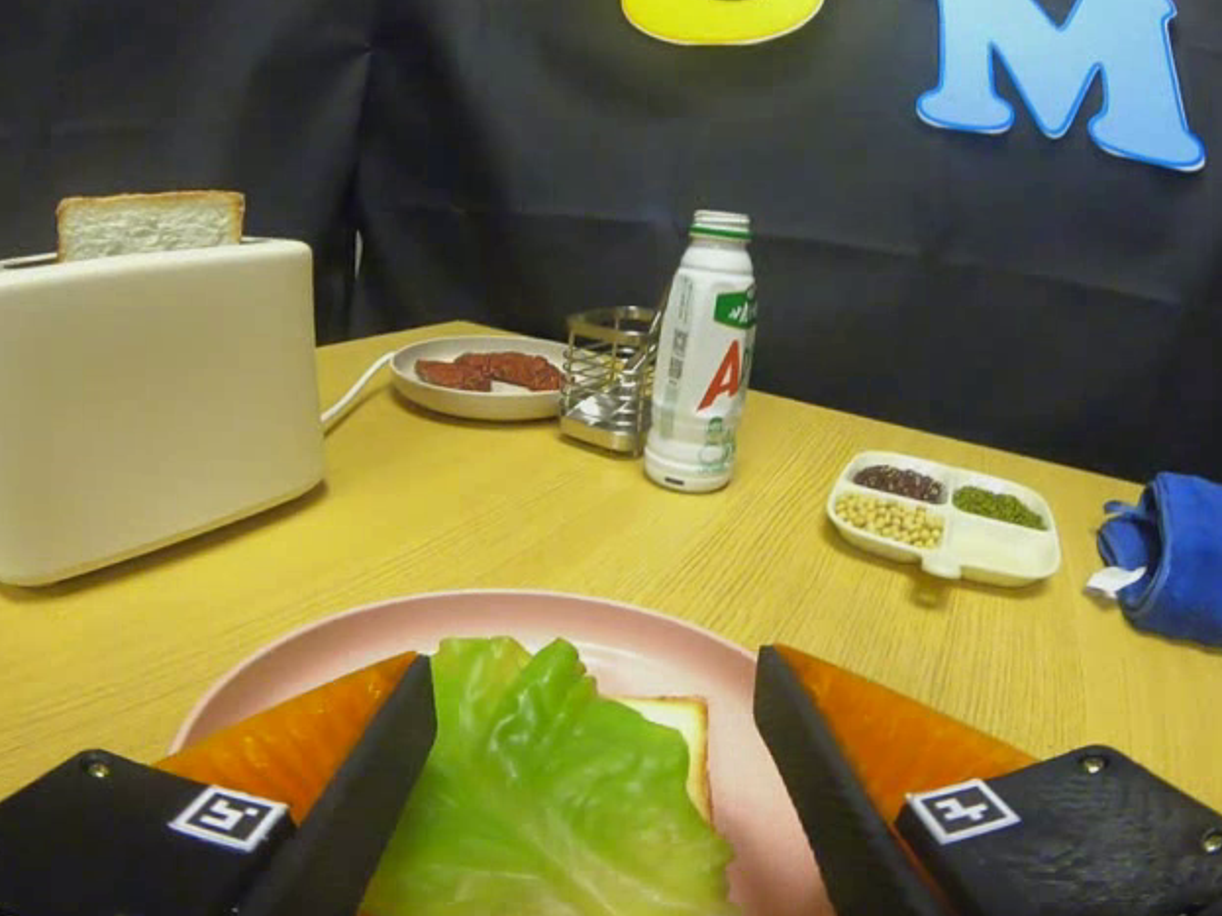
[request] Which half of the photo could be discarded by mistake without losing the cream toaster at [124, 407], right or left?
[reply] right
[request] Which of the green leaf at [552, 828] or the cream toaster at [124, 407] could the wrist camera touch with a longer straight move?
[reply] the cream toaster
